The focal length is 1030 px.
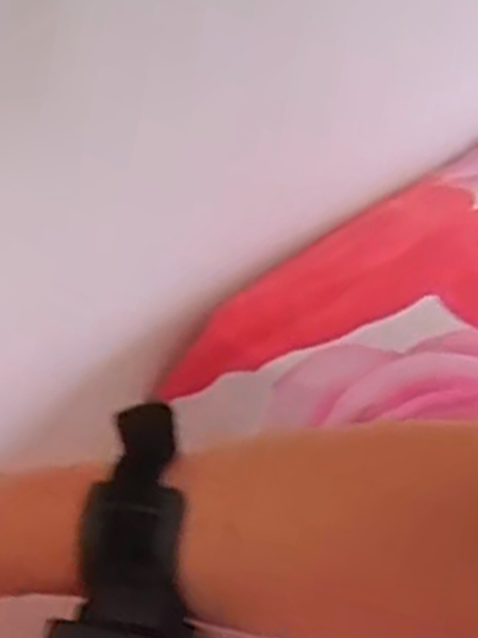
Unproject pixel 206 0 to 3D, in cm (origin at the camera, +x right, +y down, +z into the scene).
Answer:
(-4.0, -36.5, 123.2)

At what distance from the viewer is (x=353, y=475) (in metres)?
0.354

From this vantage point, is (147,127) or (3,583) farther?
(147,127)

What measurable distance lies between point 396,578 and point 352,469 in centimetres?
4.0

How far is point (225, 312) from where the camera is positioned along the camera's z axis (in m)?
0.672

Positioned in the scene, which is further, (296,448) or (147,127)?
(147,127)

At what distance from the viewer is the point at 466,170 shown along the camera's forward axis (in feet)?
2.863

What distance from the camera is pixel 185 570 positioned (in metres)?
0.359

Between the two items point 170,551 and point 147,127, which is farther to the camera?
point 147,127

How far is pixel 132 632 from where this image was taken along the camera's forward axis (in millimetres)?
366

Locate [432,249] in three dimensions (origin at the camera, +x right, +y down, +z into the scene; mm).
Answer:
(125, -44, 698)

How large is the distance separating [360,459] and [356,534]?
0.025 meters

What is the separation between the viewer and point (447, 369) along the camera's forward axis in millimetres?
598

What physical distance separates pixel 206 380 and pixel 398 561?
0.299 m

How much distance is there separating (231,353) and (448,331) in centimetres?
12.9

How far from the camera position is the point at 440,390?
587mm

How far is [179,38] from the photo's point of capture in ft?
4.370

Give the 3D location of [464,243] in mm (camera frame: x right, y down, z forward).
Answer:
(148, -49, 711)

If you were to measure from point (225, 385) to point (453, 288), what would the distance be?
157 millimetres

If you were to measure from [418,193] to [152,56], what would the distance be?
2.227 ft

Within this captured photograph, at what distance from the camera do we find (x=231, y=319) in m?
0.663
